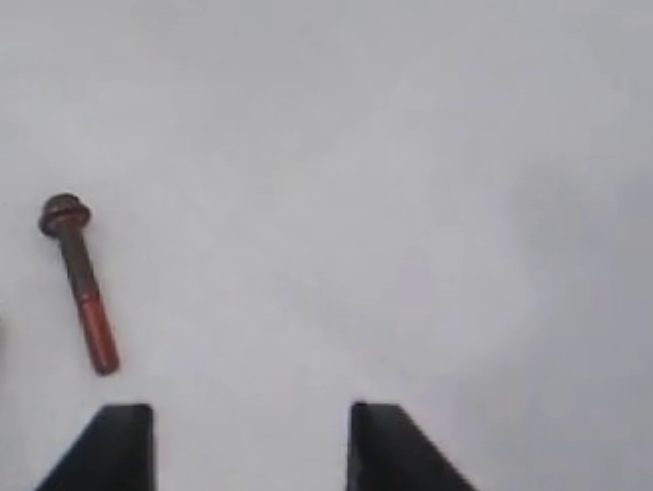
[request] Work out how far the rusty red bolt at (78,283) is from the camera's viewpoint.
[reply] The depth is 33.3 centimetres.
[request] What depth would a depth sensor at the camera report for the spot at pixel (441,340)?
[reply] Roughly 38.6 centimetres from the viewpoint.
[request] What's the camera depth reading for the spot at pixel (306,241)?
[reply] Around 39.4 centimetres.
